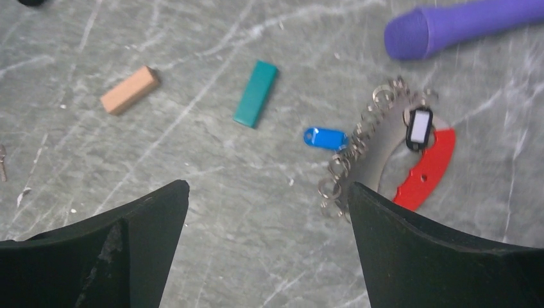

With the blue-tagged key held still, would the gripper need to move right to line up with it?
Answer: yes
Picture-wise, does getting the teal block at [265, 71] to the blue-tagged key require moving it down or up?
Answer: down
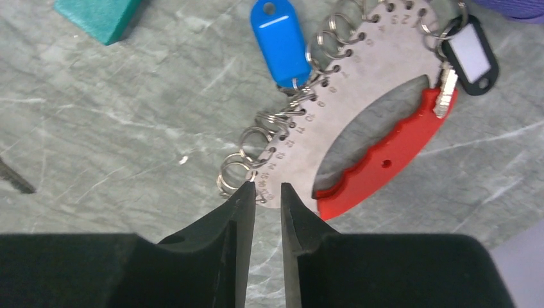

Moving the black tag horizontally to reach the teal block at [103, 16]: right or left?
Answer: left
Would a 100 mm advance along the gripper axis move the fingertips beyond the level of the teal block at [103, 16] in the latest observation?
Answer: yes
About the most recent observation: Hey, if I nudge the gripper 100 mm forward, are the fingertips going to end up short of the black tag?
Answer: no
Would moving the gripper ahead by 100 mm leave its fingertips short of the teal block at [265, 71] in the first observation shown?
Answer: yes
